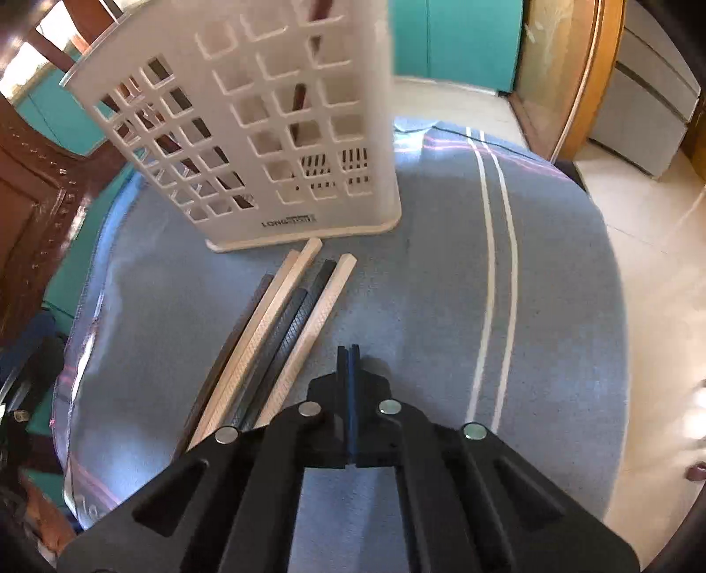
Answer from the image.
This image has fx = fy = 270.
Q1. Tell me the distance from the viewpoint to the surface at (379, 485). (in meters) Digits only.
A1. 0.095

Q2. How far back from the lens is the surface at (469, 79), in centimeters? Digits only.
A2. 92.1

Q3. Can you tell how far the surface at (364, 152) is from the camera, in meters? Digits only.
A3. 0.104

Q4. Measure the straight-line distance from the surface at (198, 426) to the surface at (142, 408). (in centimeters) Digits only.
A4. 5.3

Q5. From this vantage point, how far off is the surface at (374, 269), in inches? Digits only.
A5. 5.6

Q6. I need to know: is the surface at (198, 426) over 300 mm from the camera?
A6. No.

